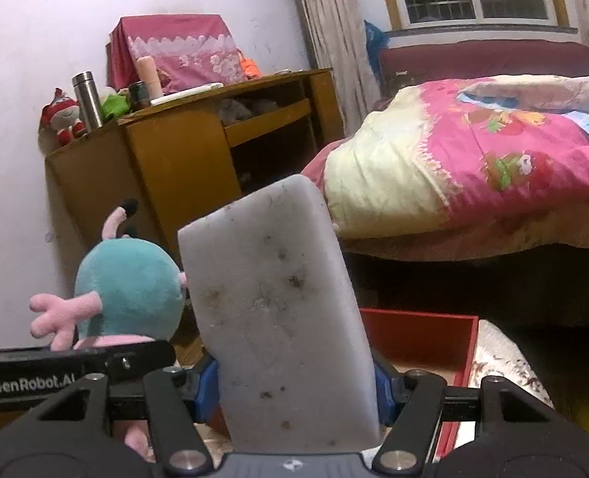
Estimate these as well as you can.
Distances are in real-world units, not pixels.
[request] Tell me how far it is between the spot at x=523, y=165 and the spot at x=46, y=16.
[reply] 143.5 centimeters
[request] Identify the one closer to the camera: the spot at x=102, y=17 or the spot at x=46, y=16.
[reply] The spot at x=46, y=16
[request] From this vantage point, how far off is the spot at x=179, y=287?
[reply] 21.8 centimeters
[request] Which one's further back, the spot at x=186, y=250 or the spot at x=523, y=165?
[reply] The spot at x=523, y=165
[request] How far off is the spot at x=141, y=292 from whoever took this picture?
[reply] 19.6 centimeters
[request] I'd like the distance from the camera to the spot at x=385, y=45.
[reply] 251.1 centimeters
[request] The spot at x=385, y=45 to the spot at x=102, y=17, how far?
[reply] 217.3 centimeters
